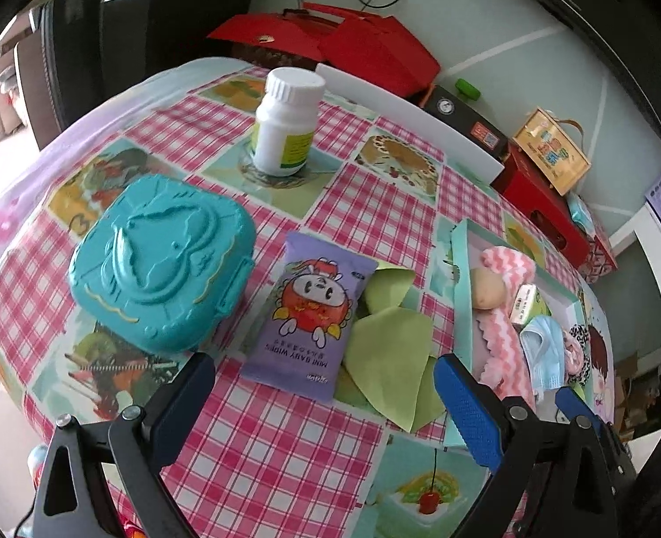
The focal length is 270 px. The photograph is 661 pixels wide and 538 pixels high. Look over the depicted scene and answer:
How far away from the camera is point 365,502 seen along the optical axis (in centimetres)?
13.2

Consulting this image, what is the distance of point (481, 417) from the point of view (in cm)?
6.7

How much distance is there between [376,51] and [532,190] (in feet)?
1.397

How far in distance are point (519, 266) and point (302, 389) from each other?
0.844 feet

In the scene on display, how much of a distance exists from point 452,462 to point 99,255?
0.269 m

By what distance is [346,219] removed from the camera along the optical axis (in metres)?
0.256

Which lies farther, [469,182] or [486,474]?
[469,182]

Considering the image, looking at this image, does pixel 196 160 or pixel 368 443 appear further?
pixel 196 160

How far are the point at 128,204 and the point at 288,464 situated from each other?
17.4 centimetres

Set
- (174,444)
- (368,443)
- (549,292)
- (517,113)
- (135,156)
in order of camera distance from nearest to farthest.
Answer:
(174,444)
(368,443)
(135,156)
(549,292)
(517,113)

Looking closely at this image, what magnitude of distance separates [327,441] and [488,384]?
139mm

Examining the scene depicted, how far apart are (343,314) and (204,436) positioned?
0.119 metres

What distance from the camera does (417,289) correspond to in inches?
9.35

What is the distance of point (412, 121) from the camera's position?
43.2cm

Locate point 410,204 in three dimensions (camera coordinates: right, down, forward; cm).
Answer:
(9.4, -7.5, 30.1)

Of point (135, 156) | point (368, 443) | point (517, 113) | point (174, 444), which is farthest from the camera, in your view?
point (517, 113)

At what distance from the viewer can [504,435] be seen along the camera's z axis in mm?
56

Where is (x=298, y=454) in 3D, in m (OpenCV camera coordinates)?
(-0.019, 0.117, 0.142)

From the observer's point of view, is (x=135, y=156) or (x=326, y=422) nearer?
(x=326, y=422)

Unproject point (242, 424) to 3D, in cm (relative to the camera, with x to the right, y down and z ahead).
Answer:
(-5.5, 9.6, 14.3)

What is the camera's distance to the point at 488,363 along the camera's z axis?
198 millimetres

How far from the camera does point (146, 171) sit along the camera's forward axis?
20.9 centimetres

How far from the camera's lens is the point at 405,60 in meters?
0.391
